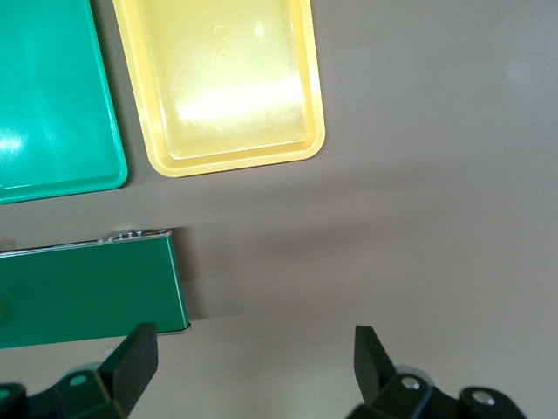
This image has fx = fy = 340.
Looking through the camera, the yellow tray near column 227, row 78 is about 0.50 metres away.
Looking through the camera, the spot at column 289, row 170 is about 0.53 metres away.
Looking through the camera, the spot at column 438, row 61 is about 0.49 metres away.
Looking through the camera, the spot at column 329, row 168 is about 0.53 metres away.
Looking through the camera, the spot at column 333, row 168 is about 0.53 metres away.
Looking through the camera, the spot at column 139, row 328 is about 0.14 metres away.
